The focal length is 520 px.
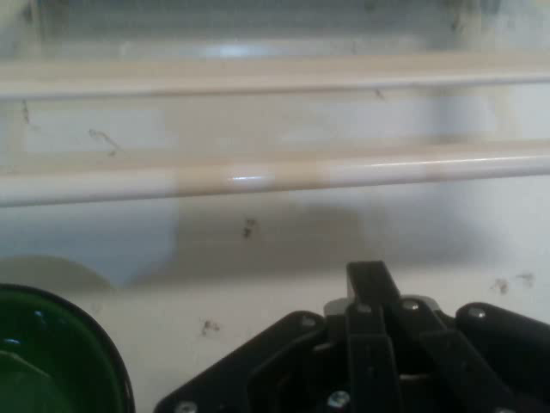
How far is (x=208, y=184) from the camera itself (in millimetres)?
245

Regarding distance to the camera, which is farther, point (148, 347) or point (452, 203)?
point (452, 203)

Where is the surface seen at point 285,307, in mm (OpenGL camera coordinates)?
(7, -66, -339)

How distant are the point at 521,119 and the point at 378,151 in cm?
22.6

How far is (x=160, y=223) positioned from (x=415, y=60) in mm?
202

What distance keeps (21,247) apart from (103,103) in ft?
0.413

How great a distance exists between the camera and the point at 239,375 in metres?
0.111

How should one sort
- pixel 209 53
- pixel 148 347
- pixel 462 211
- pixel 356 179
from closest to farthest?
1. pixel 356 179
2. pixel 148 347
3. pixel 462 211
4. pixel 209 53

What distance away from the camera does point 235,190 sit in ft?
0.816

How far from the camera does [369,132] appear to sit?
0.409m

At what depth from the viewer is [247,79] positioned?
0.231 m

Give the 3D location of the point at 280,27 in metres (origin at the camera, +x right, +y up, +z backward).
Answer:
(0.004, 0.155, -0.453)

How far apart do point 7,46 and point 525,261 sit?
427mm

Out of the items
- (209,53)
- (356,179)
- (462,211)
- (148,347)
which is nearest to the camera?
(356,179)

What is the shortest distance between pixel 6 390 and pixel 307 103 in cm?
28.5

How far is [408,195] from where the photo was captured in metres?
0.385

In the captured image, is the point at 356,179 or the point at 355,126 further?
the point at 355,126

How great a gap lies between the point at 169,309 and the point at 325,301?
101mm

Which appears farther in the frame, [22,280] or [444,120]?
[444,120]

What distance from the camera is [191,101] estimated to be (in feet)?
1.344

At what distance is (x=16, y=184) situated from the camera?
23.3 cm

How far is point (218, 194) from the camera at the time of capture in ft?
0.820

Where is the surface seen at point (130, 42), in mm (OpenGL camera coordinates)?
(-120, 135, -432)
